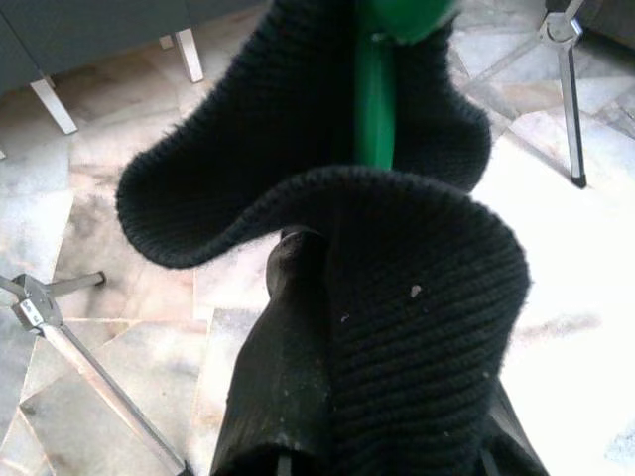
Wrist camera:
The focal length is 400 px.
Could you check which is nearer to the camera, point (607, 405) or point (593, 178)?
Looking at point (607, 405) and point (593, 178), what sits nearer the lens is point (607, 405).
Could you check which is nearer to the camera, point (22, 318) or point (69, 130)?
Looking at point (22, 318) and point (69, 130), what sits nearer the lens is point (22, 318).
Could you check which is nearer to the camera, point (476, 65) or point (572, 142)?
Looking at point (476, 65) and point (572, 142), what sits nearer the lens is point (572, 142).
How far off is point (107, 358) from whoever took this picture?
Measured from the camera, point (107, 358) is 74 centimeters away.
Find the distance between point (572, 142) and point (107, 358).
The direct distance between point (572, 142) and point (107, 358) works out to 112 centimeters.
